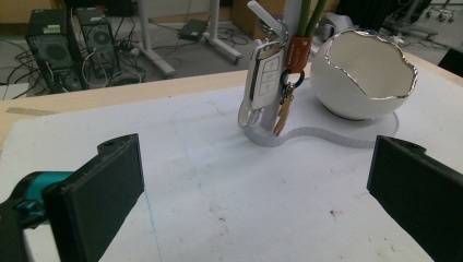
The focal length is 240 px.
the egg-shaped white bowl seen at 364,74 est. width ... 12.6 cm
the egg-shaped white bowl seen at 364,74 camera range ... 36.7 cm
